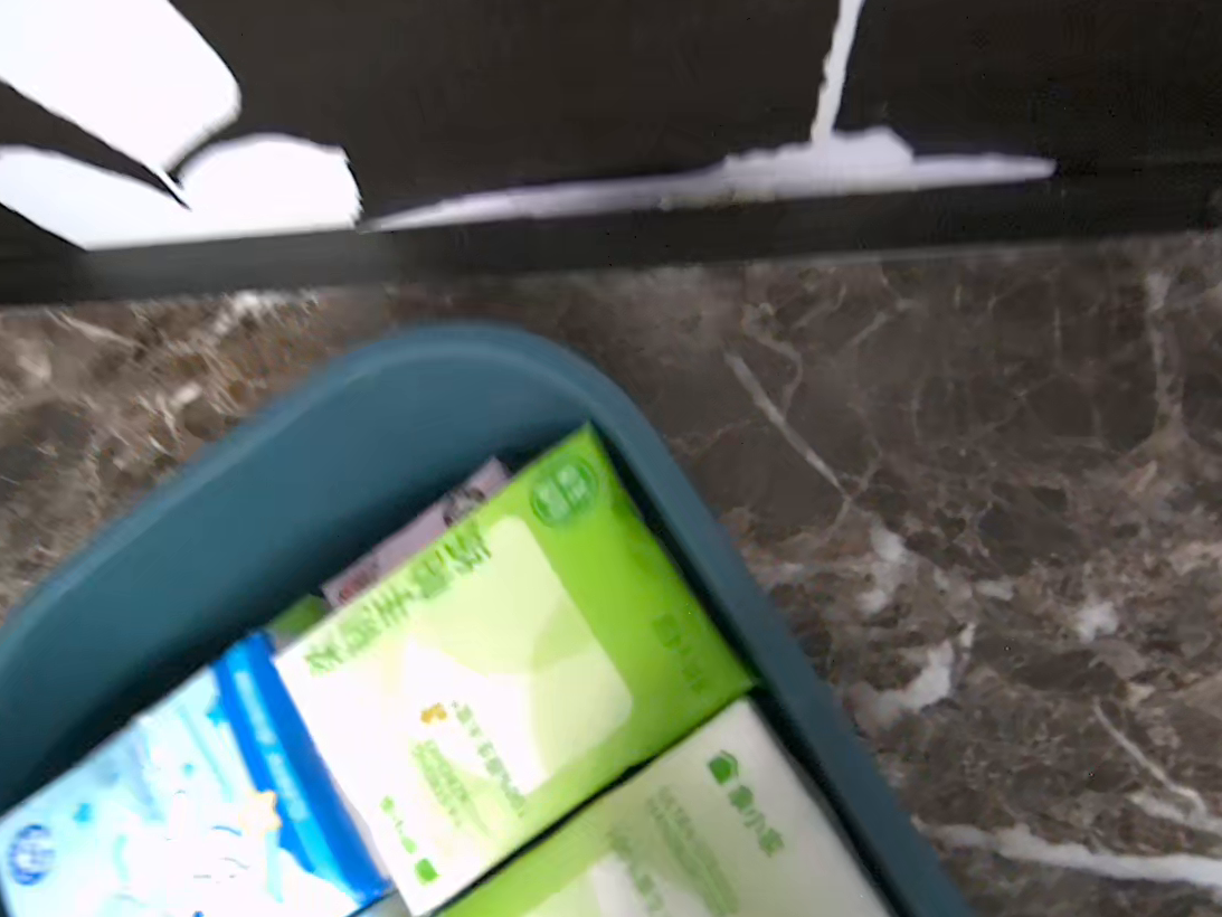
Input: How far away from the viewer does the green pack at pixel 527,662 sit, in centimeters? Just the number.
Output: 13
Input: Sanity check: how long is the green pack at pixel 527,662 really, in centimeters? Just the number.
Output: 7
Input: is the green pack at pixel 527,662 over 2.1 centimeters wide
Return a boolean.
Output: true
